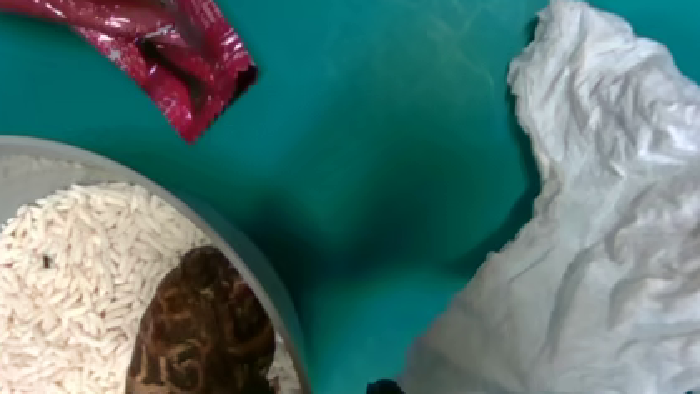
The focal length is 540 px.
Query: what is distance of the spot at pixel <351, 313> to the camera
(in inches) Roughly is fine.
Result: 6
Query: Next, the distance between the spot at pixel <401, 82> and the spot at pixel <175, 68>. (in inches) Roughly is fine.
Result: 2
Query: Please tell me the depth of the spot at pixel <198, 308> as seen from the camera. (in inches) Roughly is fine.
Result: 5
